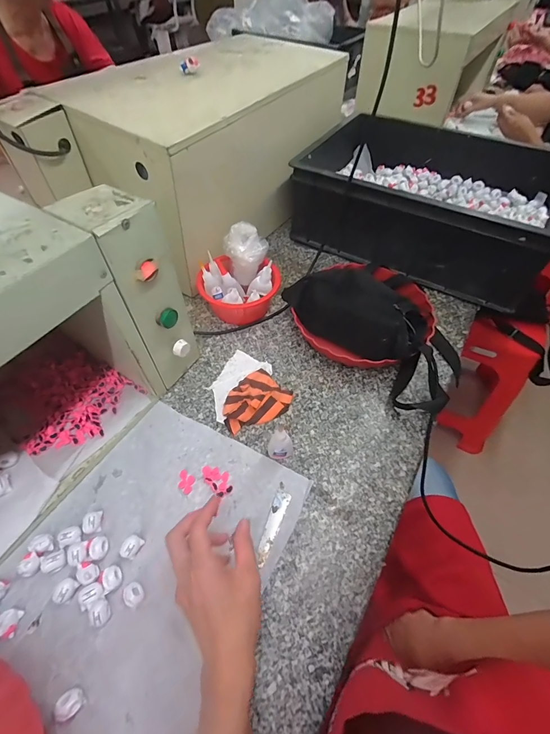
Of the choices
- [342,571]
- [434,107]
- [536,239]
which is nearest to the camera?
[342,571]

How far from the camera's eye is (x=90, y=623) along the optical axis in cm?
37.8

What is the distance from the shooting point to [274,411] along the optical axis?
54.0cm

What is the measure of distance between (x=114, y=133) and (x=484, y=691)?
28.06 inches

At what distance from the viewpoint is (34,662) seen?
364mm

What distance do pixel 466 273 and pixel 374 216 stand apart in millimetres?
212

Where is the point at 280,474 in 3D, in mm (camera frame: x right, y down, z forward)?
(8, 152, 487)

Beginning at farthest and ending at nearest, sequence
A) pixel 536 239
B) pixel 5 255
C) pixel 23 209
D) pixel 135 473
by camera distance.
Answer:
pixel 536 239, pixel 135 473, pixel 23 209, pixel 5 255

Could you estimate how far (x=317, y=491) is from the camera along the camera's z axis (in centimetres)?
47.2

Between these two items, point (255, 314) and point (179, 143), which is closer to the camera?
point (179, 143)

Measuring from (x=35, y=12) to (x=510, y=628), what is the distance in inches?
66.31

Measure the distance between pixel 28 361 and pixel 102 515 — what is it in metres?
0.273

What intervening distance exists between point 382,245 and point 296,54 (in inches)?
17.91

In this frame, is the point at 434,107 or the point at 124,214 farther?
the point at 434,107

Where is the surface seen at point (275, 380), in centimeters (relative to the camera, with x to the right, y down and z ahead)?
(0.0, 2.3, 58.3)

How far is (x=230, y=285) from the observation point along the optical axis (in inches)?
25.61

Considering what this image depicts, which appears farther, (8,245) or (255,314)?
(255,314)

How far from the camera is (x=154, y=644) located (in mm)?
378

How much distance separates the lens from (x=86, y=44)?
1063 millimetres

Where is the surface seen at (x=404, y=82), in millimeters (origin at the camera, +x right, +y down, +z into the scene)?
(389, -857, 1034)

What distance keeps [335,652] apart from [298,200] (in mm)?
775

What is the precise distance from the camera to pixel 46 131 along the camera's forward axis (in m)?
0.522

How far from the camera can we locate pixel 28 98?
0.532m
